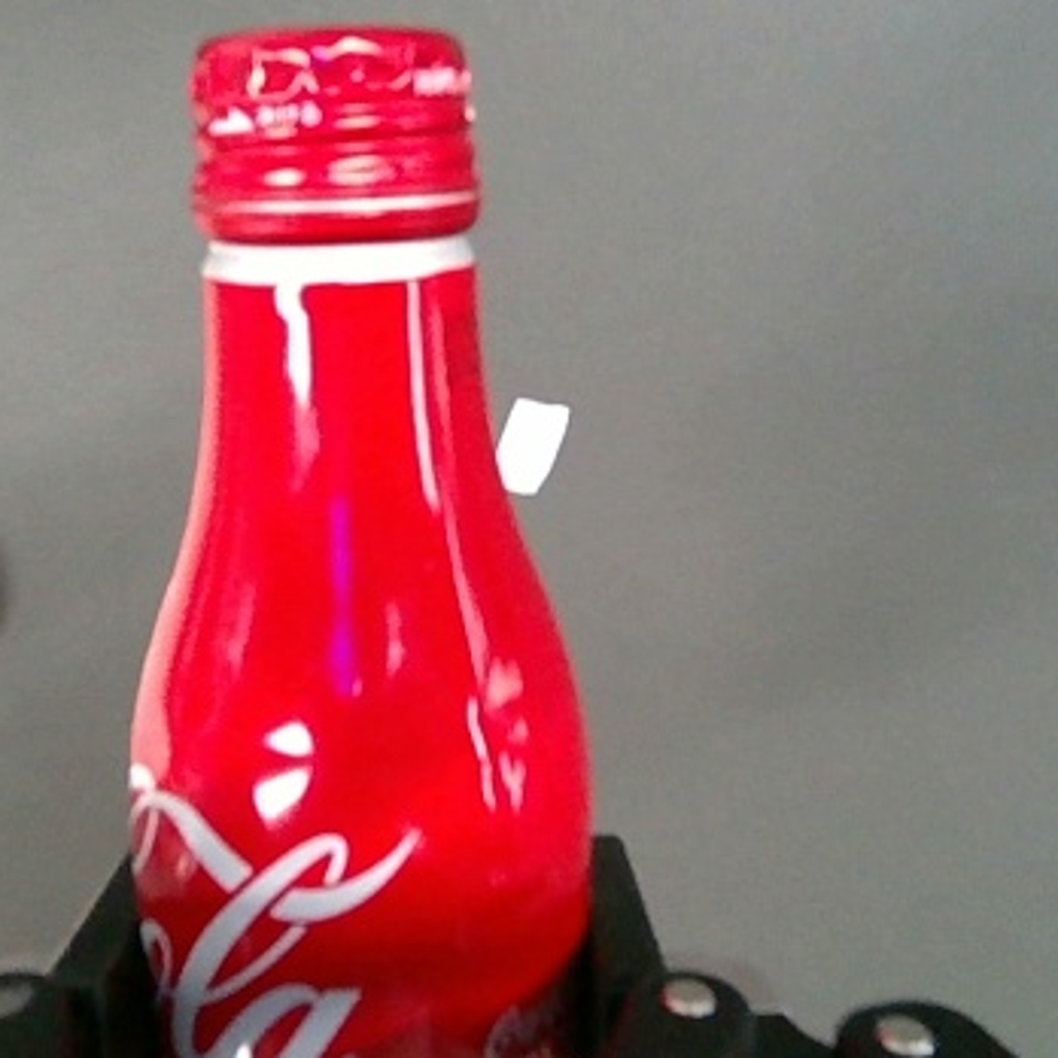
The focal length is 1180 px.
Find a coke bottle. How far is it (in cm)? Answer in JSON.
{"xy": [357, 734], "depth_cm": 11.2}
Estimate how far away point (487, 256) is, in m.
0.35
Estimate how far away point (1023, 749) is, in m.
0.40
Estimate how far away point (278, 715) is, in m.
0.11
